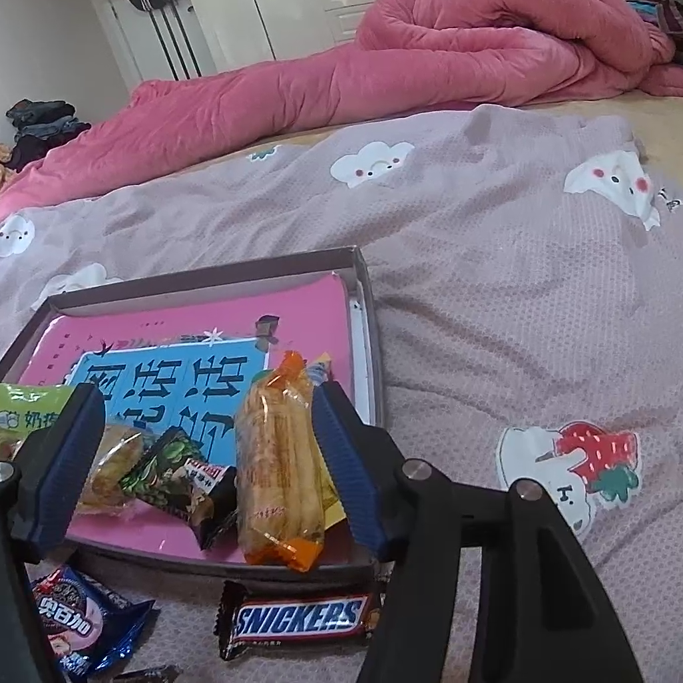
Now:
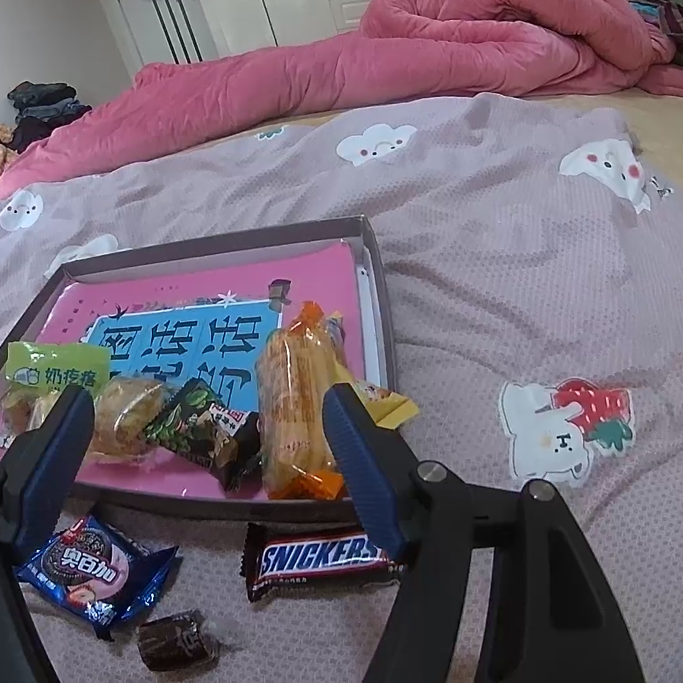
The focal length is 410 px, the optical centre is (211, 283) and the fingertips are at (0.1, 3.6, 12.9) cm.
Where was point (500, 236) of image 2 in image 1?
[502, 265]
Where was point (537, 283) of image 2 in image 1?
[541, 316]
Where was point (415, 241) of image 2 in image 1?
[411, 272]
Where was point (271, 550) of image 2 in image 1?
[246, 611]
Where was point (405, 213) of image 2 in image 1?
[400, 240]
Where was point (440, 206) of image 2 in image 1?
[438, 233]
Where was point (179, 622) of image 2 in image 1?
[151, 677]
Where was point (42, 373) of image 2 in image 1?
[22, 417]
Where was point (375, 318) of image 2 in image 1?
[366, 357]
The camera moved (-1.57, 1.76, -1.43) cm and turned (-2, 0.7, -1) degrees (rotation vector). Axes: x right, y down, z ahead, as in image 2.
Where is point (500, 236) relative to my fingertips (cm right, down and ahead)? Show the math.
In image 1: (502, 265)
Lens distortion: too large to triangulate
Depth by eye ≈ 24.7 cm
Right of the camera ≈ 21.5 cm
Down from the camera ≈ -3.5 cm
From the fingertips = (right, down, depth) - fingertips = (21.5, -3.5, 24.7) - (0.1, 3.6, 12.9) = (21.4, -7.1, 11.8) cm
Between the fingers? no
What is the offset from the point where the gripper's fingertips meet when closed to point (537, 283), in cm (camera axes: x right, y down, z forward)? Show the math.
In image 1: (541, 316)
Lens distortion: too large to triangulate
Depth by eye ≈ 21.1 cm
Right of the camera ≈ 22.0 cm
Down from the camera ≈ 0.0 cm
From the fingertips = (right, down, depth) - fingertips = (22.0, 0.0, 21.1) - (0.1, 3.6, 12.9) = (21.9, -3.6, 8.2) cm
Between the fingers? no
